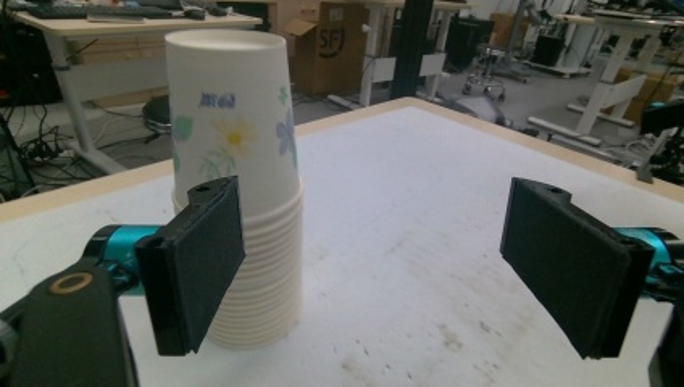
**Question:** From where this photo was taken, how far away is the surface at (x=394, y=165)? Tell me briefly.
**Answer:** Looking through the camera, the surface at (x=394, y=165) is about 46.1 cm away.

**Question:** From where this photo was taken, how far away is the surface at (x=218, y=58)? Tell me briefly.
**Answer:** Looking through the camera, the surface at (x=218, y=58) is about 13.8 cm away.

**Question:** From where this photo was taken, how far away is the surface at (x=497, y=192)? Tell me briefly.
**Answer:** Looking through the camera, the surface at (x=497, y=192) is about 42.5 cm away.

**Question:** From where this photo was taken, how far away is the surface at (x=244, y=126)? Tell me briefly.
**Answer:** Looking through the camera, the surface at (x=244, y=126) is about 15.4 cm away.

